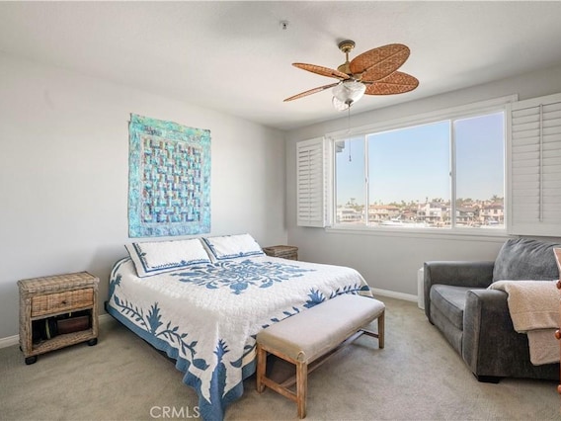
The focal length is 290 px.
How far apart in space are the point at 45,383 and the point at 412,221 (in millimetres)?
3922

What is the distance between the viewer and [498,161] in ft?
10.3

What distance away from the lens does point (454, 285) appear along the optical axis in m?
2.83

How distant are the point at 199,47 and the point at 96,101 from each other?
4.48 feet

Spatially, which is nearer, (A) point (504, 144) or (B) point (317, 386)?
(B) point (317, 386)

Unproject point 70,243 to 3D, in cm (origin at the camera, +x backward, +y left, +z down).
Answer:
(-284, 204, 32)

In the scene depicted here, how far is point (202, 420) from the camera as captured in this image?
1594 millimetres

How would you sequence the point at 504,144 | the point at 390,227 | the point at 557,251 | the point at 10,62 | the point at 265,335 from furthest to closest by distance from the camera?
the point at 390,227 > the point at 504,144 > the point at 10,62 > the point at 265,335 > the point at 557,251

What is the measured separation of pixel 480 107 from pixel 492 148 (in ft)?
1.55

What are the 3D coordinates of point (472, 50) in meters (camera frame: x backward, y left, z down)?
(-2.48, -1.65, -1.37)

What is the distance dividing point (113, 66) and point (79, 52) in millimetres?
288

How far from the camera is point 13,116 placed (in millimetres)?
2545

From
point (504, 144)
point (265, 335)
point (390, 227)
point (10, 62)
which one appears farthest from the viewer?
point (390, 227)

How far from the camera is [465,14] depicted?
202 cm

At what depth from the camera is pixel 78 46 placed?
7.95 ft

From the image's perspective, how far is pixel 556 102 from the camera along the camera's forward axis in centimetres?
270

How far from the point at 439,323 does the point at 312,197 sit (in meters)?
2.50

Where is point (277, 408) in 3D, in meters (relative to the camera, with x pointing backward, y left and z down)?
(-1.73, 0.02, 1.18)

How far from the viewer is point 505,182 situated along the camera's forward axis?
3.03 metres

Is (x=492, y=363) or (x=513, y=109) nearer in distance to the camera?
(x=492, y=363)

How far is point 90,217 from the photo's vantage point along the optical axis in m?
2.97

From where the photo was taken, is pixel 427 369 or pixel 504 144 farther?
pixel 504 144

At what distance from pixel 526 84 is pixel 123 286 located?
4.40 meters
